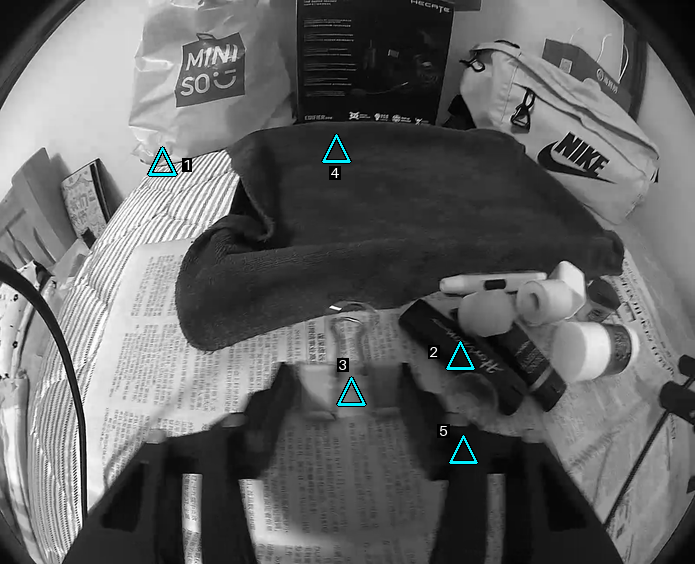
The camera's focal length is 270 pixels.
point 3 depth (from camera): 4.4 in
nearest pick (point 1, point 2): point 2
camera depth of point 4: 9.9 in
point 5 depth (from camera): 2.4 in
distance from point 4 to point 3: 9.6 in
